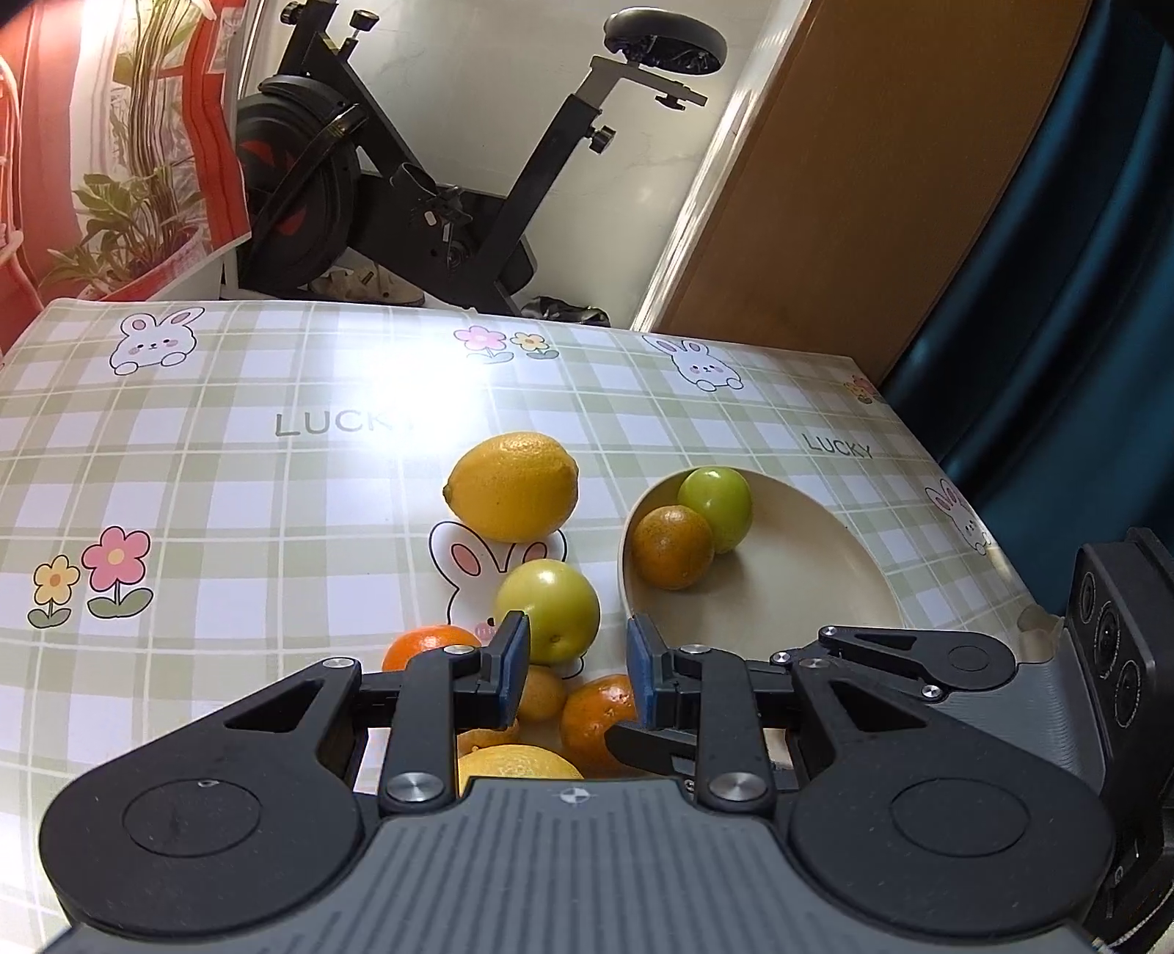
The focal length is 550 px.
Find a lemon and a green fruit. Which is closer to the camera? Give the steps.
Lemon: at (515, 488), depth ≈ 24.7 cm
Green fruit: at (715, 492), depth ≈ 29.3 cm
Compare the depths: 24.7 < 29.3
Closer to the camera: lemon
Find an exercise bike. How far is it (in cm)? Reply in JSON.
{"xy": [450, 240], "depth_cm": 92.4}
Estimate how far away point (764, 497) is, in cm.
34.2
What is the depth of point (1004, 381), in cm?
50.1
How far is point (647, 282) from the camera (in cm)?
121.4
